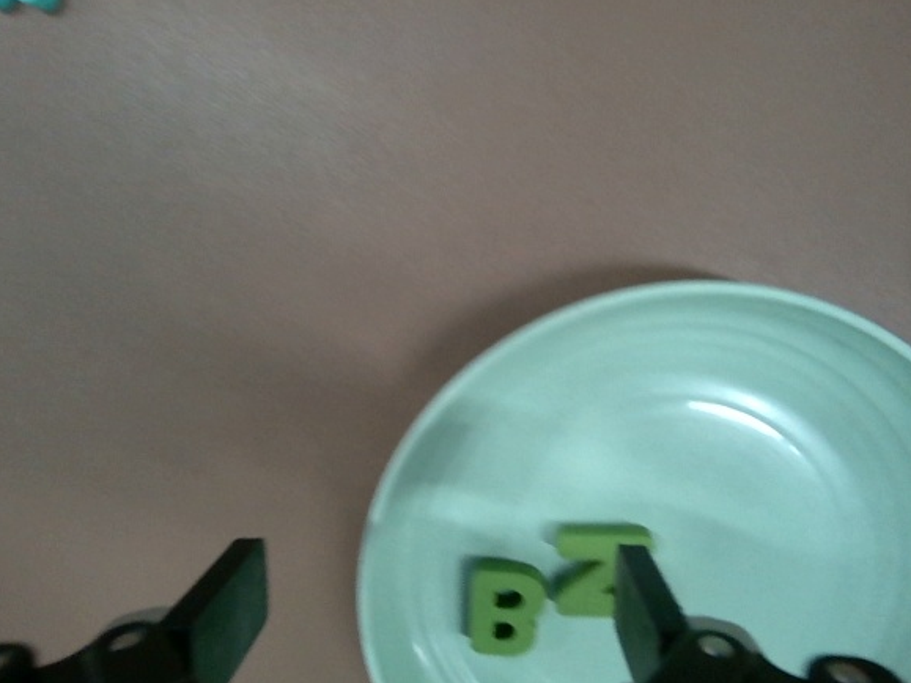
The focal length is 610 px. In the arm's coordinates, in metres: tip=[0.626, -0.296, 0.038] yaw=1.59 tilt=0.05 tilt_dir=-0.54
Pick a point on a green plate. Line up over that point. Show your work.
Green plate: at (792, 450)
Going straight down, the gripper lands at: (451, 521)
Offset right in the image: about 0.107 m
Offset up in the image: about 0.024 m
Image right, in the arm's axes = (cos(yaw), sin(yaw)) = (cos(1.59), sin(1.59)) = (-0.019, 1.000)
Image up, in the arm's axes = (-sin(yaw), cos(yaw)) = (-1.000, -0.019)
Move = offset right * image right + offset up * image up = 0.107 * (-0.019, 1.000) + 0.024 * (-1.000, -0.019) = (-0.026, 0.107) m
Goal = tip + move = (0.626, -0.296) + (-0.026, 0.107) = (0.600, -0.189) m
Length of the move = sqrt((-0.026)^2 + 0.107^2) = 0.110 m
Lined up already (within 0.02 m)? 0.110 >= 0.02, so no
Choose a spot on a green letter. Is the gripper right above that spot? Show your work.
Green letter: at (504, 589)
Going straight down, the gripper lands at: (451, 521)
Offset right in the image: about 0.017 m
Offset up in the image: about -0.022 m
Image right, in the arm's axes = (cos(yaw), sin(yaw)) = (cos(1.59), sin(1.59)) = (-0.019, 1.000)
Image up, in the arm's axes = (-sin(yaw), cos(yaw)) = (-1.000, -0.019)
Move = offset right * image right + offset up * image up = 0.017 * (-0.019, 1.000) + (-0.022) * (-1.000, -0.019) = (0.022, 0.017) m
Goal = tip + move = (0.626, -0.296) + (0.022, 0.017) = (0.648, -0.279) m
Length of the move = sqrt(0.022^2 + 0.017^2) = 0.028 m
Lined up (within 0.02 m)? 0.028 >= 0.02, so no
